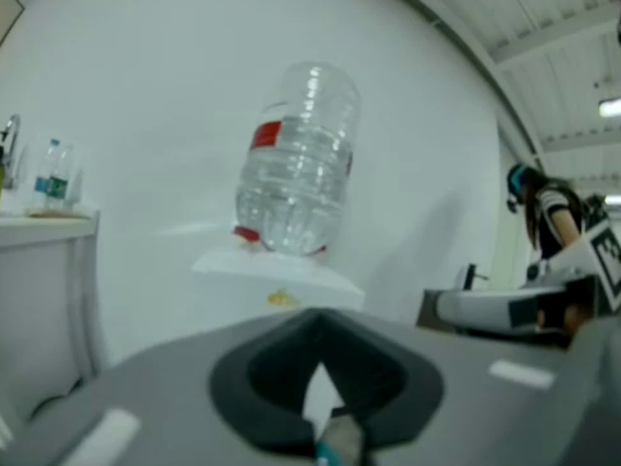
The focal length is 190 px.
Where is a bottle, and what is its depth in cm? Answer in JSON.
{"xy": [298, 161], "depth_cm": 34.2}
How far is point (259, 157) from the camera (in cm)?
35.3
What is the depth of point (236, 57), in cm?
57.9
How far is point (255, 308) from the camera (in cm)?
26.6
